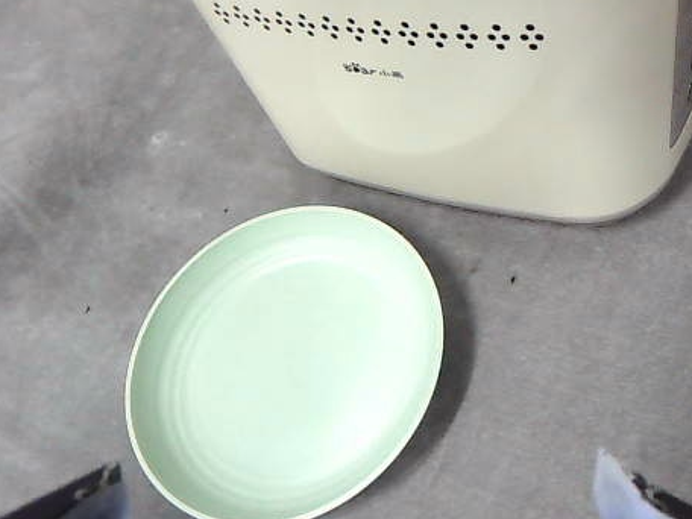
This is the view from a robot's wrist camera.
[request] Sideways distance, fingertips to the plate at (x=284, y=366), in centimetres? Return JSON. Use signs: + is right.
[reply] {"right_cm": -5.0}
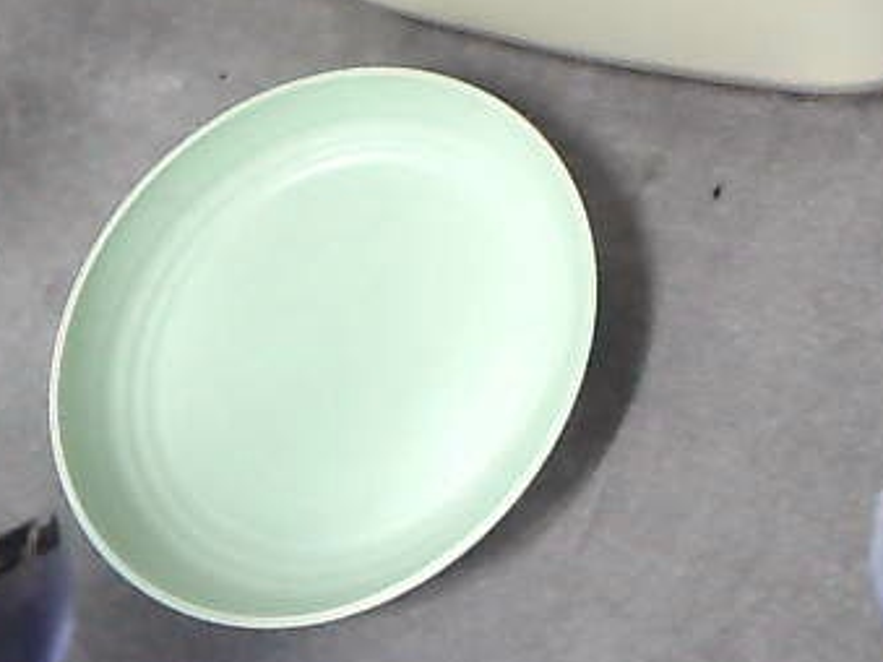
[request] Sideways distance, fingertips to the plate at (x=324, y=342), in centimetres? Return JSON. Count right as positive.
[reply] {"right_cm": -5.5}
